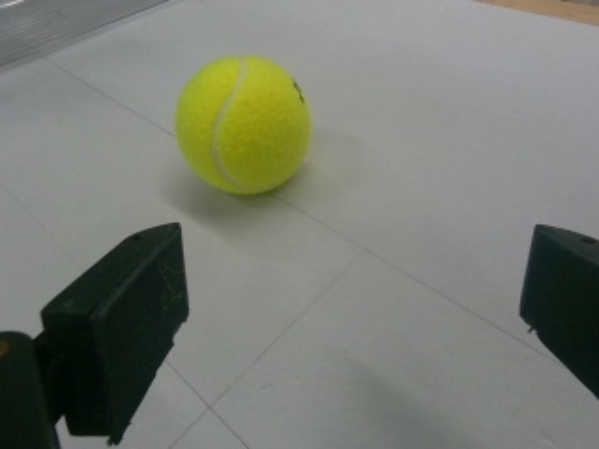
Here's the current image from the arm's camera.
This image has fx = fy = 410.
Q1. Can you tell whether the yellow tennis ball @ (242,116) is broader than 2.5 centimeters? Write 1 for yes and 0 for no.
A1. 1

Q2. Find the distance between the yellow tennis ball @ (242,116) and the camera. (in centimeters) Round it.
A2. The range from the camera to the yellow tennis ball @ (242,116) is 17 centimeters.

